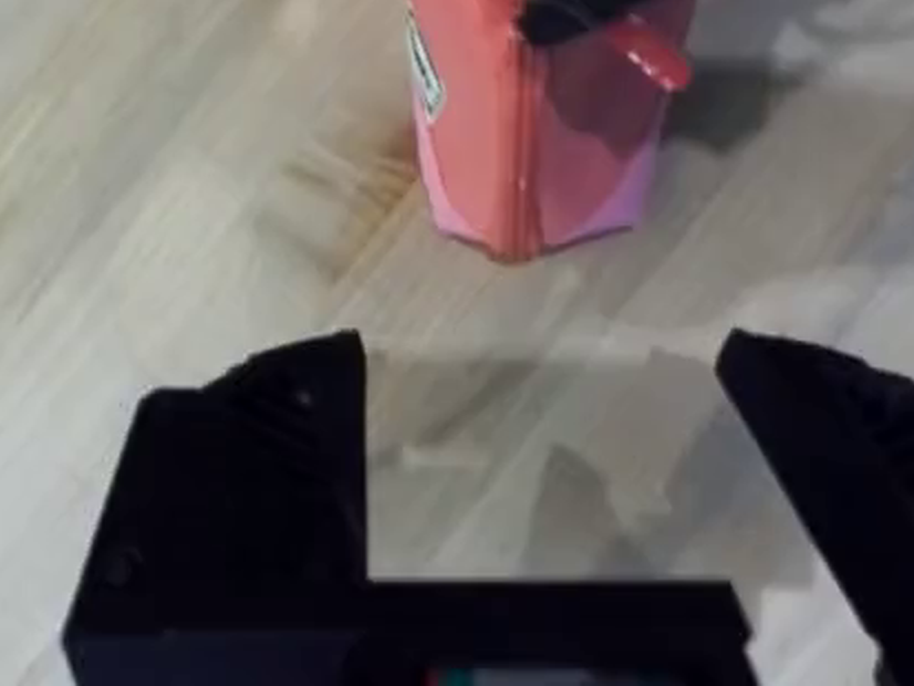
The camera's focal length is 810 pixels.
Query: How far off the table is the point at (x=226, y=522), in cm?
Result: Approximately 19.5 centimetres.
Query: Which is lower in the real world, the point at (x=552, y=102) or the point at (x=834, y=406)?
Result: The point at (x=552, y=102).
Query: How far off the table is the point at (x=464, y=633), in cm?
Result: Approximately 21.5 centimetres.
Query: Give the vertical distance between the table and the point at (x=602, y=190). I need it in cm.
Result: Approximately 3.5 centimetres.
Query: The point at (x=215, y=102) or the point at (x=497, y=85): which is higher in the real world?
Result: The point at (x=497, y=85).
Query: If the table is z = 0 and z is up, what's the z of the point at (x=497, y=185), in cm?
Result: Approximately 5.6 centimetres.
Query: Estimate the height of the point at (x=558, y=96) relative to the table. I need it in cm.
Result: Approximately 7.9 centimetres.
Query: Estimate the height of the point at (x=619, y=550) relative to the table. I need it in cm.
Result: Approximately 0.0 centimetres.
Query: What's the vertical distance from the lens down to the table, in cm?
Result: Approximately 30.2 centimetres.
